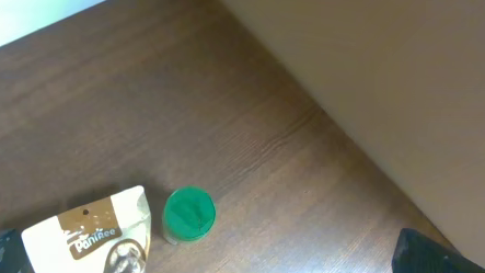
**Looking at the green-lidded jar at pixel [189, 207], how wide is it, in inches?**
Probably around 2.6 in.

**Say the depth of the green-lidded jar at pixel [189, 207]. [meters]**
Roughly 0.452 m.

